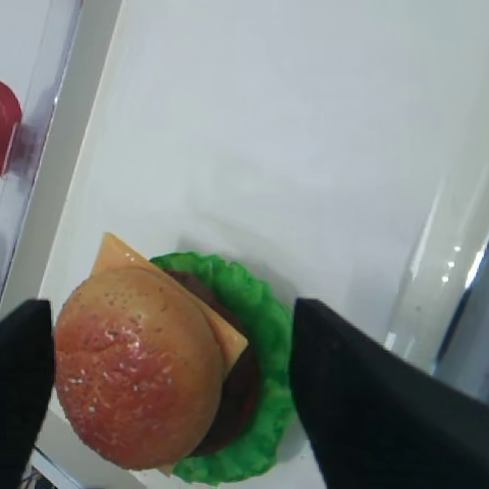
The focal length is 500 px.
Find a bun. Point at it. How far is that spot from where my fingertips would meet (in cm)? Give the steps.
Where the fingertips would meet: pixel (171, 330), depth ≈ 12.2 cm
Bun: pixel (142, 364), depth ≈ 19.3 cm
Ahead = object depth - fingertip depth = 19.3 - 12.2 = 7.1 cm
Right of the fingertips ≈ -1.2 cm
Down from the fingertips ≈ 2.8 cm
Distance = √(ahead² + right² + down²) = √(7.1² + (-1.2)² + 2.8²) = 7.7 cm
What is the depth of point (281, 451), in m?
0.262
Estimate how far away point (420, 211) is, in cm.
23.0
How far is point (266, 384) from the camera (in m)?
0.241
